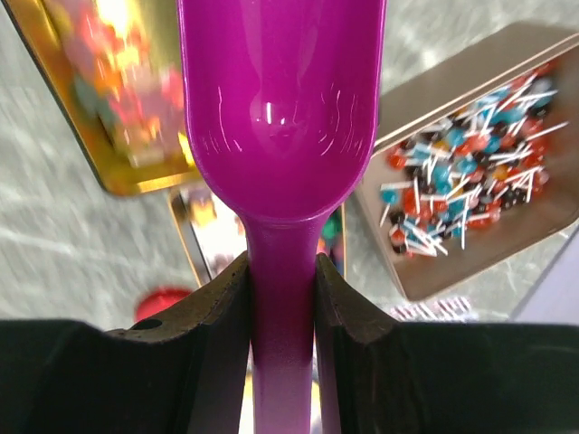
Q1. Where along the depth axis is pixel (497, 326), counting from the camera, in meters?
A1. Approximately 0.033 m.

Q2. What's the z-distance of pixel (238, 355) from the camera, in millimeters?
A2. I'd estimate 101 mm.

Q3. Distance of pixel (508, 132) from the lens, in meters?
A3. It's 0.305 m away.

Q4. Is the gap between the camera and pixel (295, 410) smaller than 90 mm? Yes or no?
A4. No

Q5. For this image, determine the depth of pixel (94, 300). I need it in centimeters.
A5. Pixel (94, 300) sits about 31.4 cm away.

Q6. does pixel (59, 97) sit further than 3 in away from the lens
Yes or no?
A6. Yes

